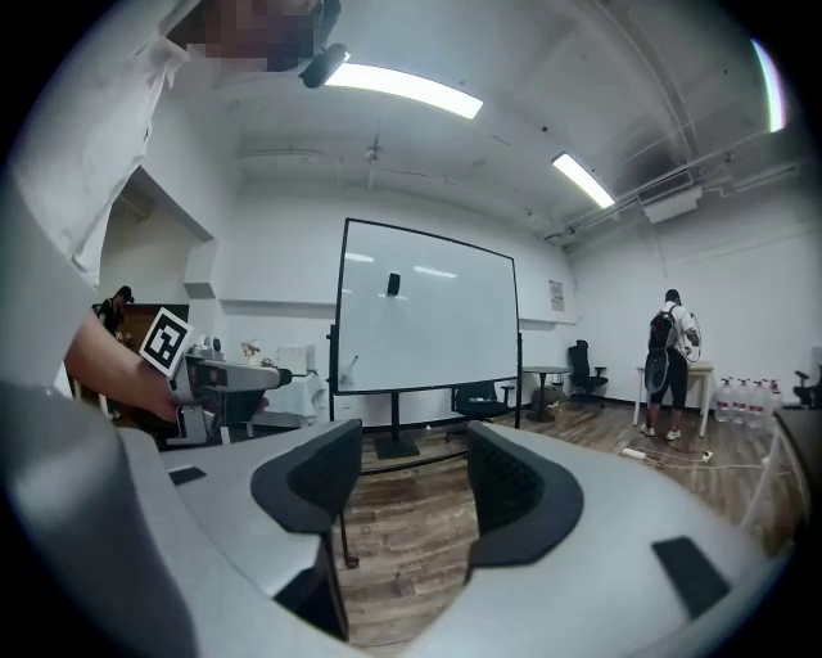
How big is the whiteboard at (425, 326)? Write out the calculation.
Physical span: about 92.6 cm
Edges: (425, 231), (425, 390)
Span in the image = 390 - 231 = 159 px
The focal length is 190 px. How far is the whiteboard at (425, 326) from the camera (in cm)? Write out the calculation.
Distance from the camera = focal length * physical span / span in the image = 190 * 92.6 / 159 = 110.7 cm
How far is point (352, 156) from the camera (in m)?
1.821
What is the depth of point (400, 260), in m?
1.037
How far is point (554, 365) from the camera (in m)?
3.021
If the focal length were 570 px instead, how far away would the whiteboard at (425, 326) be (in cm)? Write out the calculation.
Distance from the camera = focal length * physical span / span in the image = 570 * 92.6 / 159 = 332.0 cm
